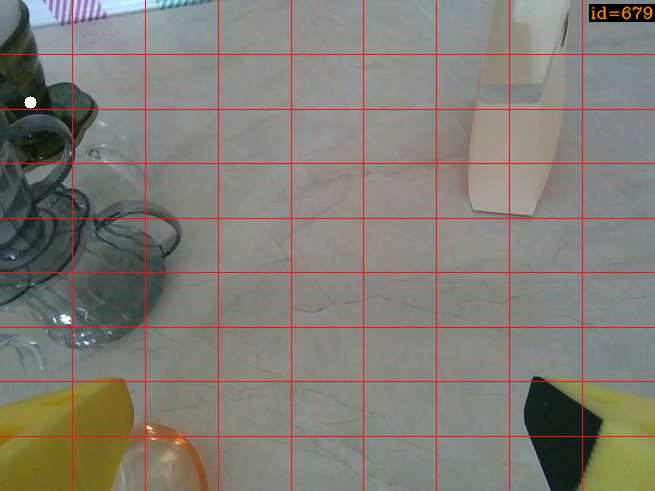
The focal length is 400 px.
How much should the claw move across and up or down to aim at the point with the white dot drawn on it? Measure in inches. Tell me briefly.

7.7 in to the left and 1.6 in up.

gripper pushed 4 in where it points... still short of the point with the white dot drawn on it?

Yes

